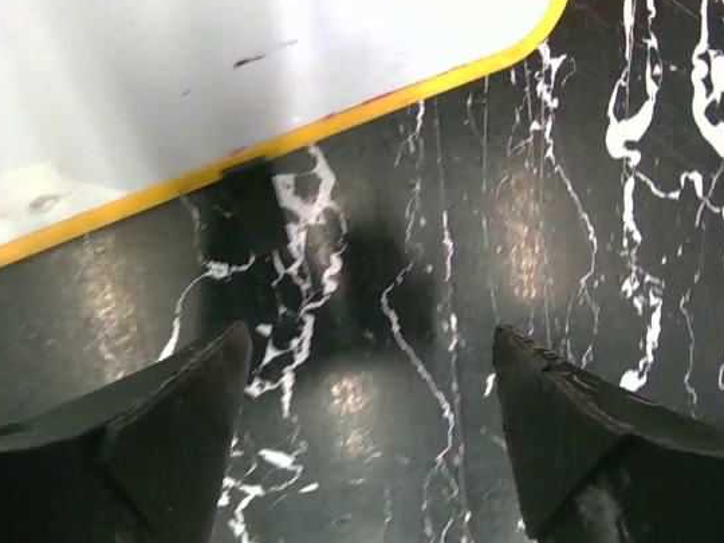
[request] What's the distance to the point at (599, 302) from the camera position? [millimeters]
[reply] It's 204 mm away.
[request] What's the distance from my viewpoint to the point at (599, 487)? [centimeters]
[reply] Somewhere near 7.7 cm.
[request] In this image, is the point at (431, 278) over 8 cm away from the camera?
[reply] yes
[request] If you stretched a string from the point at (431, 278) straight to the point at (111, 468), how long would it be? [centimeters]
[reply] 13.2 cm
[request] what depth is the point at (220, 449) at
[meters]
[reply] It's roughly 0.126 m from the lens.
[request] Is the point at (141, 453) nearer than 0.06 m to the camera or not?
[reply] no
